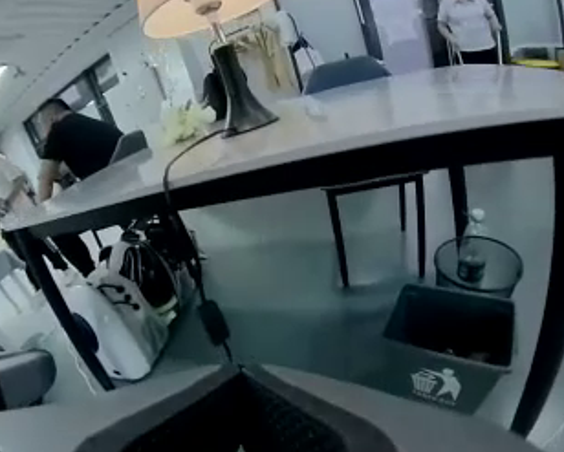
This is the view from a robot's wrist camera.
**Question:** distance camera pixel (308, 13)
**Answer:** 2.803 metres

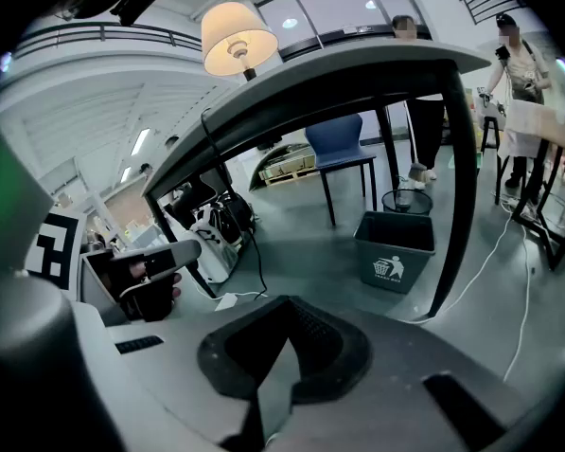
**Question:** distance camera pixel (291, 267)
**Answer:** 0.843 metres

